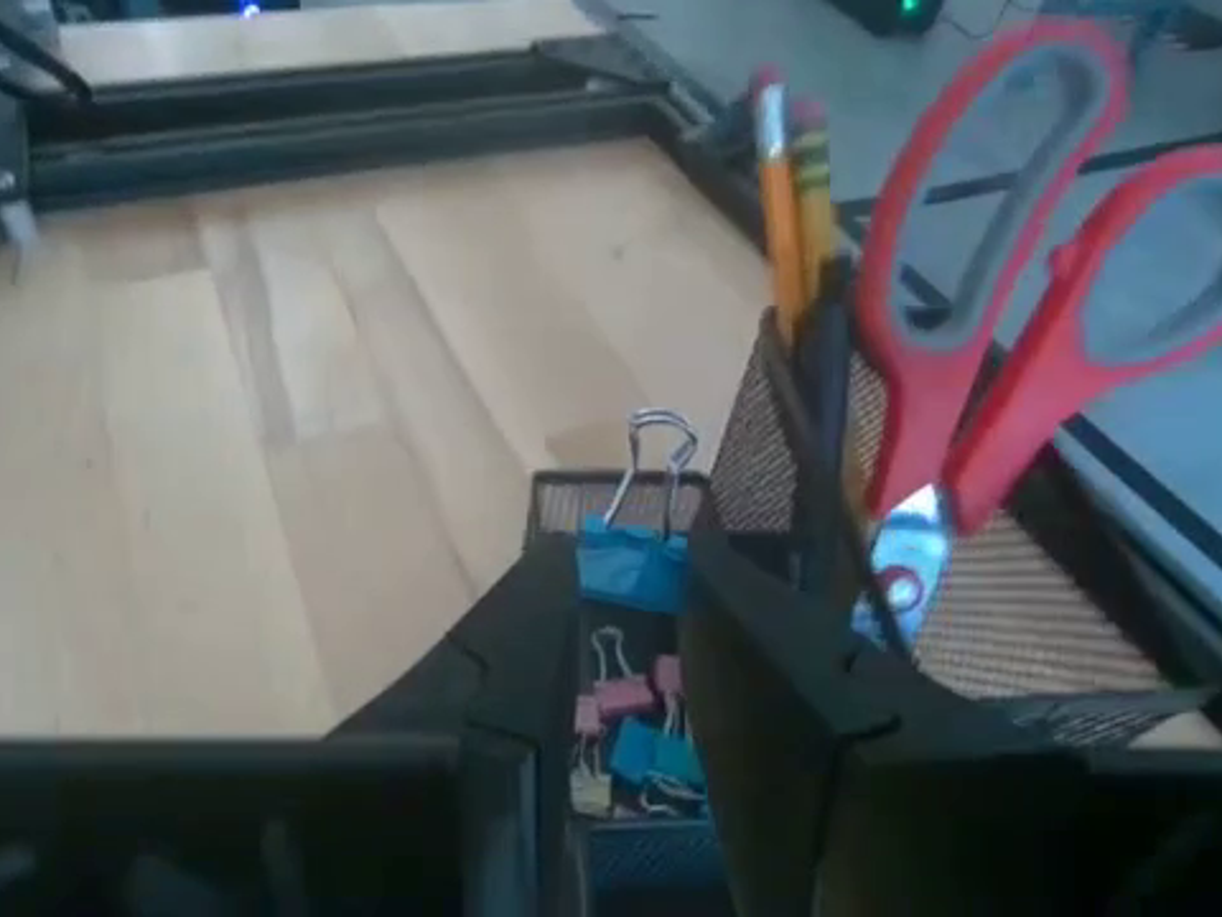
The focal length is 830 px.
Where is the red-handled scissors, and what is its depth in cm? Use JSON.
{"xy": [948, 469], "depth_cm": 17.9}
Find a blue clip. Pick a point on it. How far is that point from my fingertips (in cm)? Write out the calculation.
Where the fingertips would meet: pixel (621, 599), depth ≈ 10.9 cm
Blue clip: pixel (637, 737), depth ≈ 23.0 cm
Ahead = object depth - fingertip depth = 23.0 - 10.9 = 12.1 cm
Right of the fingertips ≈ 1.6 cm
Down from the fingertips ≈ 5.9 cm
Distance = sqrt(ahead^2 + right^2 + down^2) = sqrt(12.1^2 + 1.6^2 + 5.9^2) = 13.6 cm
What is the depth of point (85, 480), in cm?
27.0
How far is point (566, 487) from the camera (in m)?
0.245
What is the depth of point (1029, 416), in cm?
17.3
